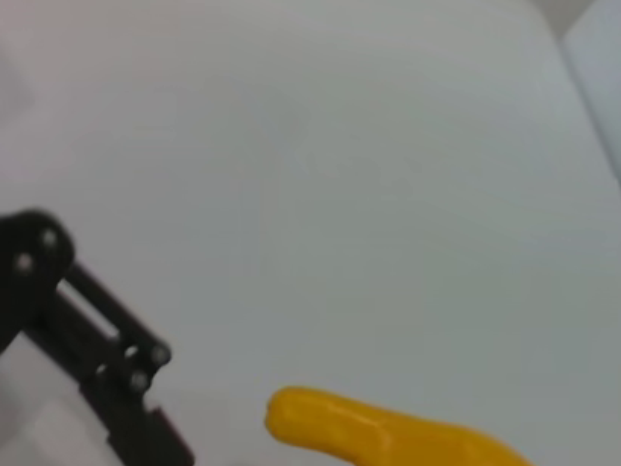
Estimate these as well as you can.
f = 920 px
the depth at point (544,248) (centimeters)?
44.4 cm
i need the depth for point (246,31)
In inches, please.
17.5 in
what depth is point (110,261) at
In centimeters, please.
32.7 cm
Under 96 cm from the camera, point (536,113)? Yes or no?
yes
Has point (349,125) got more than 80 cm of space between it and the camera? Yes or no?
no
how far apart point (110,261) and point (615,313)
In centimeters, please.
24.4 cm
